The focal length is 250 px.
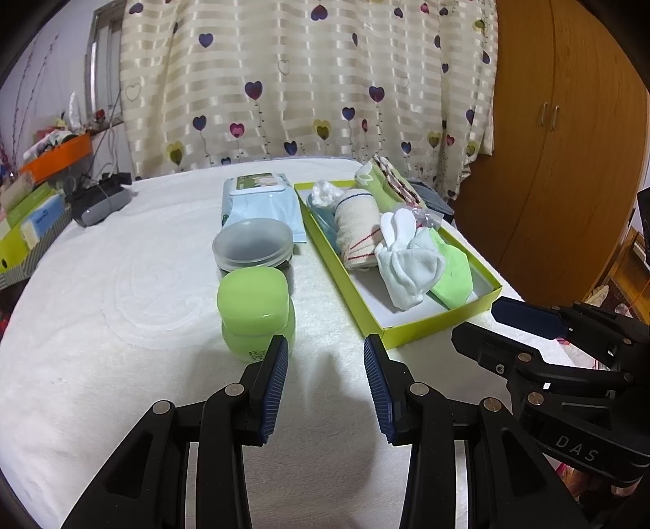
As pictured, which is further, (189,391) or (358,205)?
(358,205)

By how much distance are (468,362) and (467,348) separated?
9.1 cm

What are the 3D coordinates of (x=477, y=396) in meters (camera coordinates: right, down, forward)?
(0.123, 0.097, 0.157)

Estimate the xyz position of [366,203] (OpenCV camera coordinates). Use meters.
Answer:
(0.041, -0.070, 0.232)

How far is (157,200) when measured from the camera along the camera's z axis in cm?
39.7

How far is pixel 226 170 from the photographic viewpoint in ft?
1.669

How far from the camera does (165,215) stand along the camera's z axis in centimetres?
34.9

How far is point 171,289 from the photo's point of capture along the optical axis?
9.05 inches

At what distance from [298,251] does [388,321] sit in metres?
0.132

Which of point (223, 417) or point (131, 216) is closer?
point (223, 417)

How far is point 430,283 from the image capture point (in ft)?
0.603

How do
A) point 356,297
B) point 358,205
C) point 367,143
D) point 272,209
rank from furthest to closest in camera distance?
point 367,143
point 272,209
point 358,205
point 356,297

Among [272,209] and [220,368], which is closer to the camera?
[220,368]

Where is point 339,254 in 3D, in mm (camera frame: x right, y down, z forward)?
(16, -23, 266)

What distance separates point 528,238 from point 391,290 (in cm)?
88.5

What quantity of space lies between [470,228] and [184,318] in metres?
1.148

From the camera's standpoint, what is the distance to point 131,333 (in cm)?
18.1

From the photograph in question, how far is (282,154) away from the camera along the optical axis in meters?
0.718

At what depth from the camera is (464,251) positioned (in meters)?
0.256

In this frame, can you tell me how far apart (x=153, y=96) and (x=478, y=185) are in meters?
1.220

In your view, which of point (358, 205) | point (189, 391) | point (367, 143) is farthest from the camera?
point (367, 143)

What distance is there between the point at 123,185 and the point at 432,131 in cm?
103.7

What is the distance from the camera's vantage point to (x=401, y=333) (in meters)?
0.180
